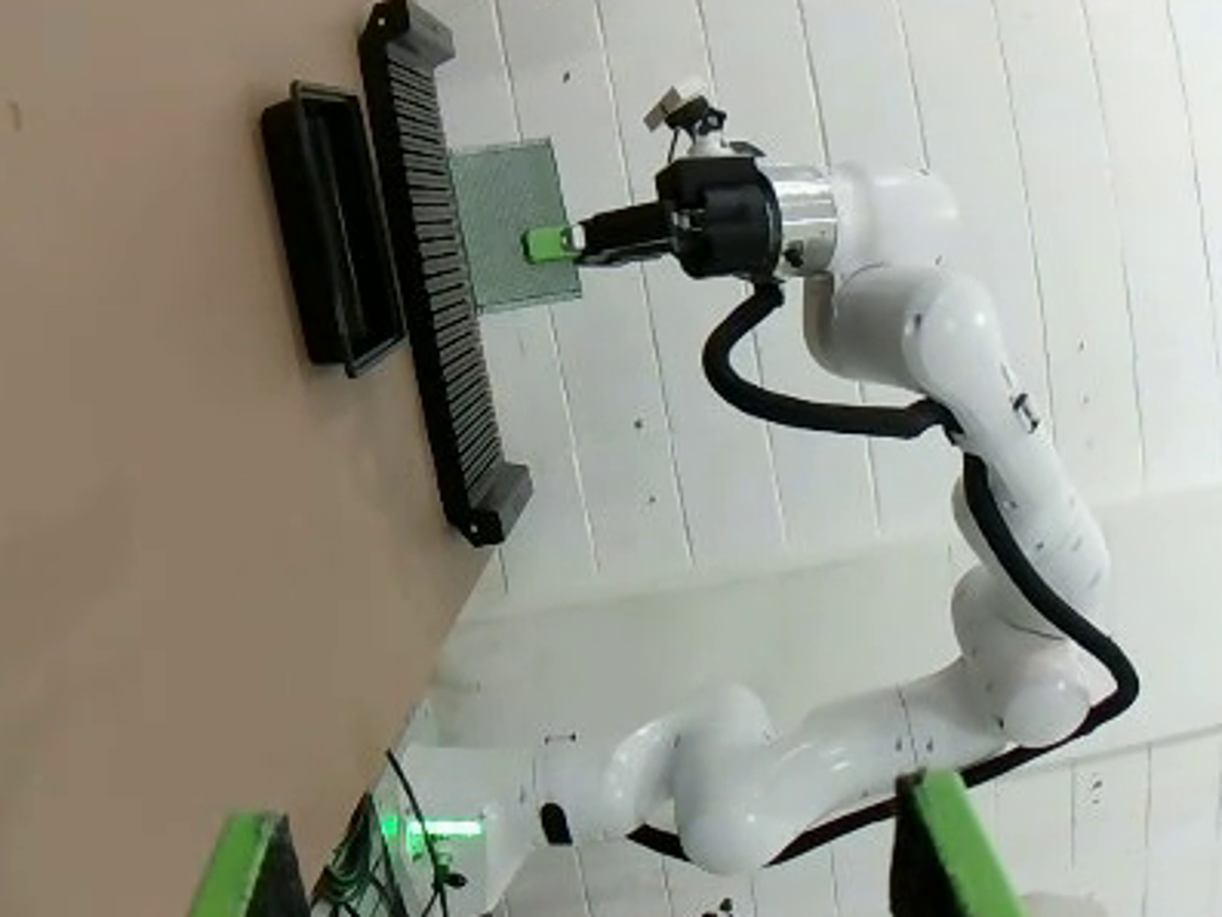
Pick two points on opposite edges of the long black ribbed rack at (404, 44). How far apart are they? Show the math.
True size ≈ 48.1 cm
Edges: (396, 0), (493, 542)
Size in the image = √((493 - 396)² + (542 - 0)²) = 551 px
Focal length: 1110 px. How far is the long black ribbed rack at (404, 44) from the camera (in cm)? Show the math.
Distance = focal length · true size / size in the image = 1110 · 48.1 / 551 = 96.9 cm
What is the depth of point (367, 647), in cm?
70.8
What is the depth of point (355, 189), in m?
0.762
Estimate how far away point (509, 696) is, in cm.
226.3
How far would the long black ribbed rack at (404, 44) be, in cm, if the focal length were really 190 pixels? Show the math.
Distance = focal length · true size / size in the image = 190 · 48.1 / 551 = 16.6 cm
